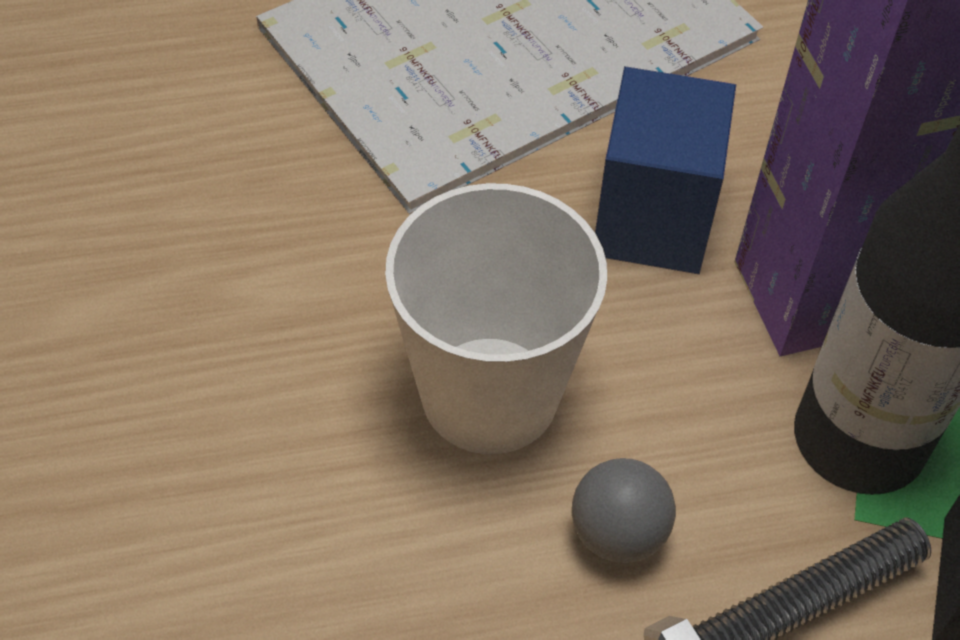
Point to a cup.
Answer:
(494, 301)

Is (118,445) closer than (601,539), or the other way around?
(601,539)

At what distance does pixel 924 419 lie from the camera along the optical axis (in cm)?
55.8

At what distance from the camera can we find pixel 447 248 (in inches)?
23.54

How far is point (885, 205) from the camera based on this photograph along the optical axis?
51.5cm

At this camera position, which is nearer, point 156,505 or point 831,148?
point 831,148

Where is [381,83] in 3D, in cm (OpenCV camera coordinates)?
(-5.1, -12.3, 73.1)

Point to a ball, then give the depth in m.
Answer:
(623,510), 0.559 m

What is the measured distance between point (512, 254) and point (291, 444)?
0.128m

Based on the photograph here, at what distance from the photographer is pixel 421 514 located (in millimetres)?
601

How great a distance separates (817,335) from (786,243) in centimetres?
5.4

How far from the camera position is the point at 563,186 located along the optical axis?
0.707 metres

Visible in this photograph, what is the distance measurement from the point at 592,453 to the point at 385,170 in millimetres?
181

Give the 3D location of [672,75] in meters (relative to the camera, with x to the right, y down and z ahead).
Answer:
(0.089, -0.113, 0.652)

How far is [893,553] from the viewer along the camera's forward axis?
57.0 centimetres

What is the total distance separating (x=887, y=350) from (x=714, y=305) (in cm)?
14.5

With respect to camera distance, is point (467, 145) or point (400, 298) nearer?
point (400, 298)

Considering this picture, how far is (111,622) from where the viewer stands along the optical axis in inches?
22.46

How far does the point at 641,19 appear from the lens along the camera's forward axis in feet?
2.500
